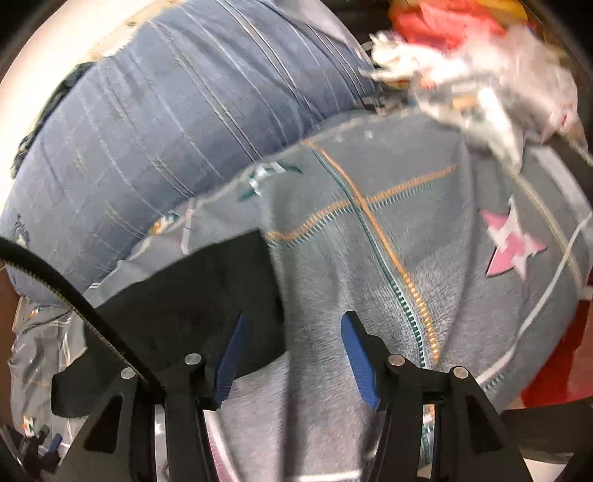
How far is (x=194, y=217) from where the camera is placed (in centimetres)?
32.7

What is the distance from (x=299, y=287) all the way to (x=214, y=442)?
0.159 metres

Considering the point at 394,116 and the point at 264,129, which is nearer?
the point at 394,116

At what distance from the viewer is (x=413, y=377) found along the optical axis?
2.51 inches

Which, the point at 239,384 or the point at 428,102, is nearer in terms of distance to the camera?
the point at 239,384

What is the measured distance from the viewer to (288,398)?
5.51 inches

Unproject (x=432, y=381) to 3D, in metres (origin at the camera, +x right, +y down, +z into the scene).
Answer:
(0.052, 0.047, 0.064)

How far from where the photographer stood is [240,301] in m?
0.170

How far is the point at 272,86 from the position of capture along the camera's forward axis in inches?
13.10

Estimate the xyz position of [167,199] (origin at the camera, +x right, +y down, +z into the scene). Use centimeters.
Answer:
(-25.0, -11.1, 39.6)

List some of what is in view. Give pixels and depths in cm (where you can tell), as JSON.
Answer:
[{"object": "black toothed strap", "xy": [56, 286]}, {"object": "blue checked pillow", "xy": [167, 119], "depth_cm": 31.7}, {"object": "pants", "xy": [185, 297], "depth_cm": 18.6}]

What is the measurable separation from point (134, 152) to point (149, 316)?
0.332 meters

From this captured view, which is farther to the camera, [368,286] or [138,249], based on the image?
[138,249]

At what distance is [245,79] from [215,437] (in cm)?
50.4

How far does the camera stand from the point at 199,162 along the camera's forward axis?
0.375 m

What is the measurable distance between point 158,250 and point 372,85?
513mm

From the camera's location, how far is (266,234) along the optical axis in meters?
0.224

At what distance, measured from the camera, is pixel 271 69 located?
316mm
